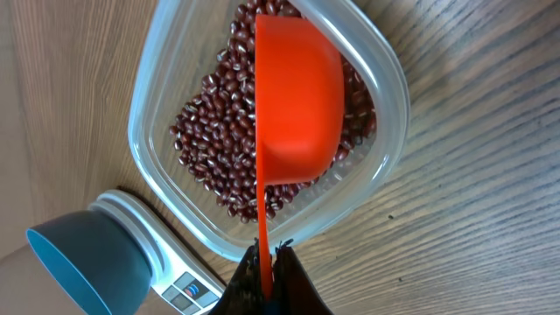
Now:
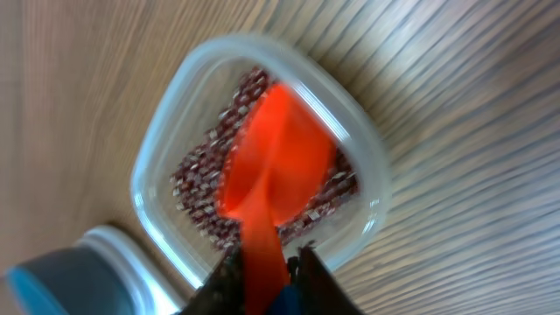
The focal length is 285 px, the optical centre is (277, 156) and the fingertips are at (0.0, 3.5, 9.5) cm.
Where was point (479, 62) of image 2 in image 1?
out of view
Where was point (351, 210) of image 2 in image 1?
[364, 154]
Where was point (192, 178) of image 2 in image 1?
[192, 130]
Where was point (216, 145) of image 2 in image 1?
[215, 93]
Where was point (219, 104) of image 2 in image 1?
[213, 45]
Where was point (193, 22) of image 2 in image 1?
out of view
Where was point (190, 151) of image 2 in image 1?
[187, 101]
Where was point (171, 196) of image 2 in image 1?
[171, 151]
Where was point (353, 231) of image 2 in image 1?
[360, 181]
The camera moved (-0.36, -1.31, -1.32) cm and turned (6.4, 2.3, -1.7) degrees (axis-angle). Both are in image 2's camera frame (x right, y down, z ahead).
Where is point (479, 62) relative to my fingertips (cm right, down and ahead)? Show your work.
Match in image 1: out of view, so can't triangulate
Depth ≈ 13.6 cm
Right of the camera ≈ 9.8 cm
Down from the camera ≈ -4.5 cm
Offset = (right, down, depth) - fingertips = (9.8, -4.5, 13.6) - (0.0, 3.5, 9.5) = (9.8, -8.0, 4.1) cm
Between the fingers? no
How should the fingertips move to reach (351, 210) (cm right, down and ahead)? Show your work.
Match in image 1: (364, 154)
Lens distortion: small
With the camera's turn undone = (364, 154) rotated by (-6.4, -2.3, 1.7) degrees = (352, 188)
Disparity in y = 188 - 210 = -22 px
Pixels from centre = 188 - 156 = 32 px
Depth = (focal length * move down - pixels from centre * move ahead) / disparity = (285 * (-1.31) - 32 * (-1.32)) / (-22) = (-373.35 - (-42.24)) / (-22) = -331.11 / (-22) = 15.1 cm
Right of the camera = (x - centre x) * depth / focal length = (351 - 277) * 15.1 / 285 = 3.9 cm
Down from the camera = (y - centre y) * depth / focal length = (210 - 156) * 15.1 / 285 = 2.9 cm
Offset = (right, down, depth) - fingertips = (3.9, 2.9, 15.1) - (0.0, 3.5, 9.5) = (3.9, -0.6, 5.6) cm
Between the fingers? no
